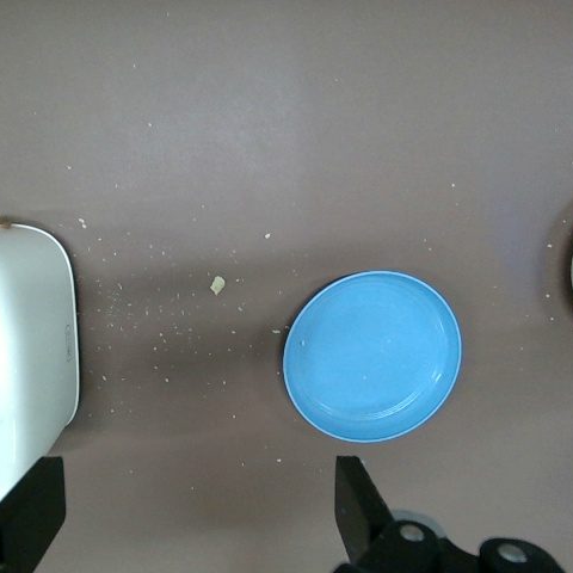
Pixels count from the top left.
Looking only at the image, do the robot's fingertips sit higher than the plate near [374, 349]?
No
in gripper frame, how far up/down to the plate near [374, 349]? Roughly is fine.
34 millimetres down
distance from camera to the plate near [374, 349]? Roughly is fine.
About 521 millimetres
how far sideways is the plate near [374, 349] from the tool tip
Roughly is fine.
171 millimetres right
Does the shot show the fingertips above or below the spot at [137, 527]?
Above
